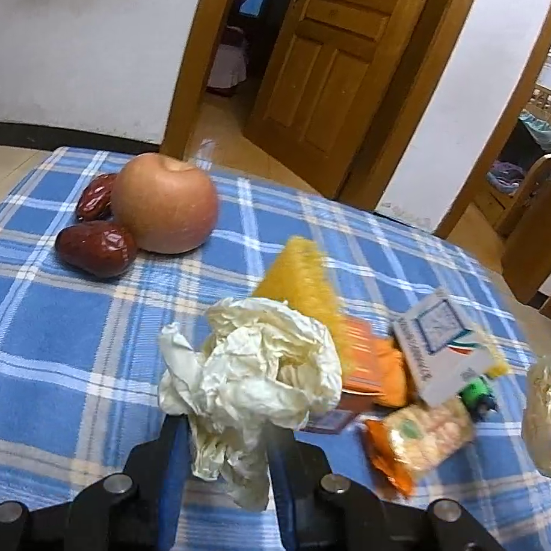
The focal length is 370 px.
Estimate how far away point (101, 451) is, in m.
0.153
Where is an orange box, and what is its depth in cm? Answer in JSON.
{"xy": [361, 381], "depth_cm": 16.3}
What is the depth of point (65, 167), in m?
0.312
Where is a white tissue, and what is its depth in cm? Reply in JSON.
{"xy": [267, 365], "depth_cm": 10.1}
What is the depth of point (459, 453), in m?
0.204
